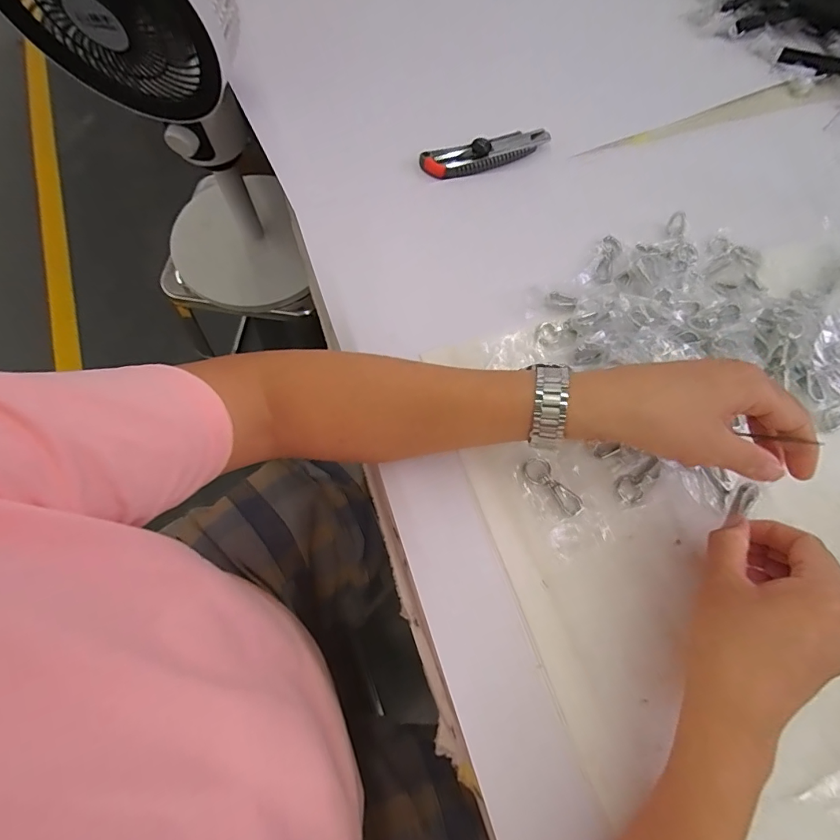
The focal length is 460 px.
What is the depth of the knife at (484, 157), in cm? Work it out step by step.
Edges: (421, 170), (550, 137)
Actual size parallel to the image plane ~ 14.6 cm
Size in the image = sqrt((550 - 421)**2 + (170 - 137)**2) = 133 px
Depth = focal length * actual size / size in the image = 460 * 14.6 / 133 = 50.5 cm
